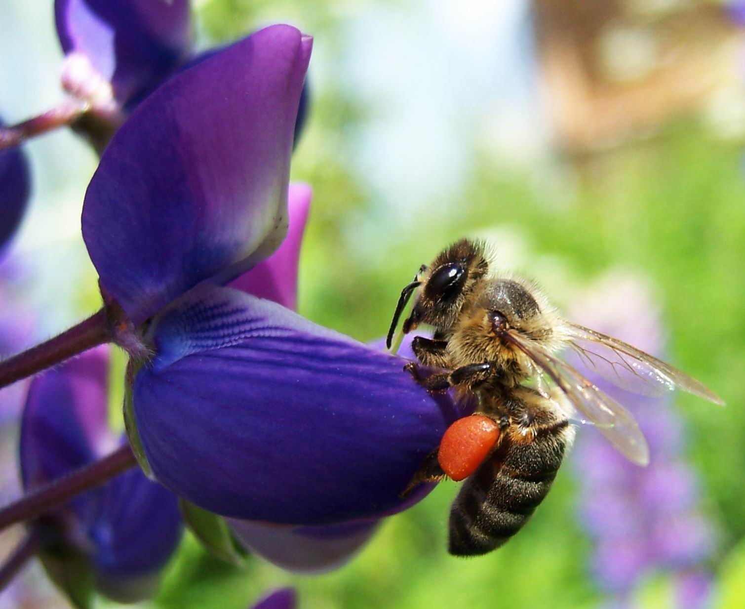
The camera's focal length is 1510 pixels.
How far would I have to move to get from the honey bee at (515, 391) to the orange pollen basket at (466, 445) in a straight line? Around 0.6 cm
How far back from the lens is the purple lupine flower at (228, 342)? Around 5.5 cm
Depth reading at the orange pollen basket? Around 5.6 cm
